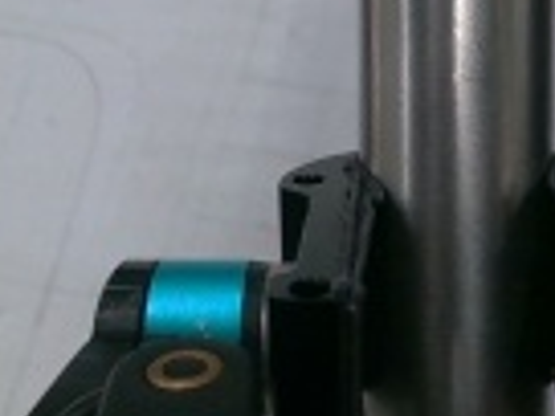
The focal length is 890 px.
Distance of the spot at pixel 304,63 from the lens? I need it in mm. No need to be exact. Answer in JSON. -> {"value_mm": 232}
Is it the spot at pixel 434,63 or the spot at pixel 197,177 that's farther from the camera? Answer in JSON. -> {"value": "spot at pixel 197,177"}
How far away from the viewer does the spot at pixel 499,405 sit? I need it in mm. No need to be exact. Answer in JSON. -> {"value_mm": 83}
